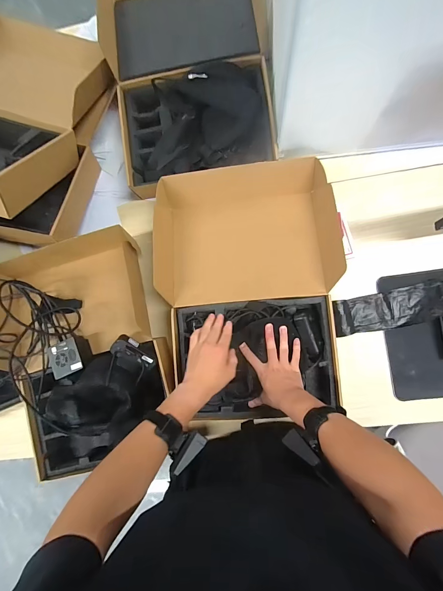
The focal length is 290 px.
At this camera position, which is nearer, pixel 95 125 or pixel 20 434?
pixel 95 125

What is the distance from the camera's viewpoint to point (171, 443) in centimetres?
46.3

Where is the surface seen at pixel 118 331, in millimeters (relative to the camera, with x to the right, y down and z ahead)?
(-248, 87, 686)

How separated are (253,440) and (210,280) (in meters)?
0.37

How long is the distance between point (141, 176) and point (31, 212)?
28.4 cm

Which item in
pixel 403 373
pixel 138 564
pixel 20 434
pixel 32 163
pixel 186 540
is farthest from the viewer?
pixel 20 434

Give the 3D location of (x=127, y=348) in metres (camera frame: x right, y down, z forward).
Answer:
(-0.213, 0.120, 0.648)

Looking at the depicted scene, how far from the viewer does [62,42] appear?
81.0 centimetres

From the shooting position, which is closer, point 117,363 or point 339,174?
point 117,363

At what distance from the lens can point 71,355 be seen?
0.66 metres

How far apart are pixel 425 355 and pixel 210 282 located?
520 millimetres

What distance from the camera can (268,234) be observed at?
0.72 metres

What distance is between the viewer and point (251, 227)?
28.47 inches

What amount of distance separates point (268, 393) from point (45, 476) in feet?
1.93

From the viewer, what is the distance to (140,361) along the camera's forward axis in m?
0.66

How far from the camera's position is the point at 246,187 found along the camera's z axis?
0.70 m

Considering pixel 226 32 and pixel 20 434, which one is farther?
pixel 20 434

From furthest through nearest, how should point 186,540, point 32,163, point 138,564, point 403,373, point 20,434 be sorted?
point 20,434 > point 403,373 > point 32,163 > point 186,540 > point 138,564

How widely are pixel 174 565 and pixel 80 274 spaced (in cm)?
61.3

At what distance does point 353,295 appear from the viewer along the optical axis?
26.77 inches

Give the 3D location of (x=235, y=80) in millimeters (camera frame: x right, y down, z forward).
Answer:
(32, -497, 662)

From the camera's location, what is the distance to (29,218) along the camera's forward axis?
70.7cm

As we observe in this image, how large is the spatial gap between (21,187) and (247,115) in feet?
1.69
